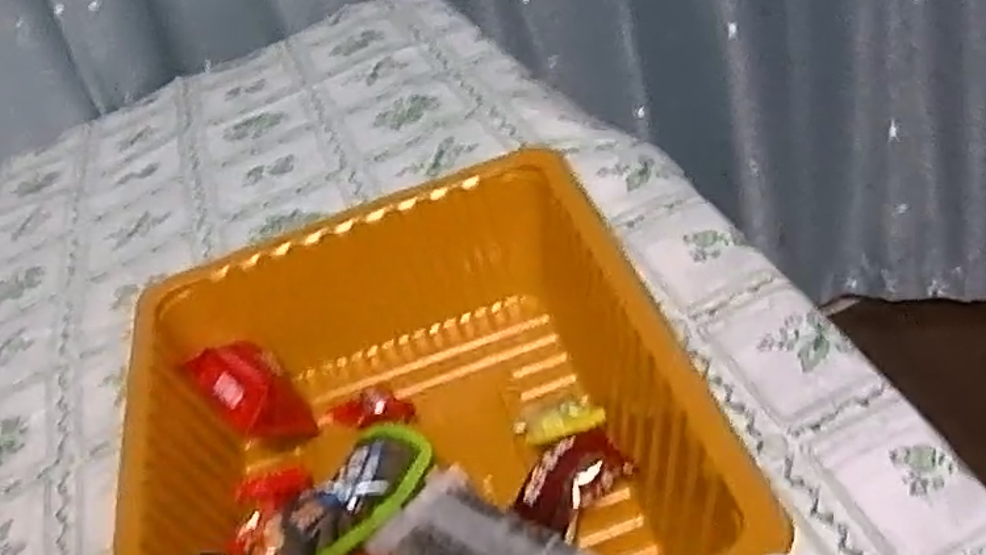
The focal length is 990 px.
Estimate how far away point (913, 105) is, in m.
1.256
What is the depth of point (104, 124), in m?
0.845
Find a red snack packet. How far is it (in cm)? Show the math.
Location: (251, 389)
Opposite edges: (215, 346), (289, 438)
Size in pixels = sqrt((289 - 215)^2 + (438 - 346)^2) = 118 px
Physical size ≈ 5.3 cm
Distance = focal length * physical size / size in pixels = 990 * 5.3 / 118 = 44.5 cm
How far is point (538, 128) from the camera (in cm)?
60.4
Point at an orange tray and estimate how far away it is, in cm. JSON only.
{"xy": [485, 295], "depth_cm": 48.0}
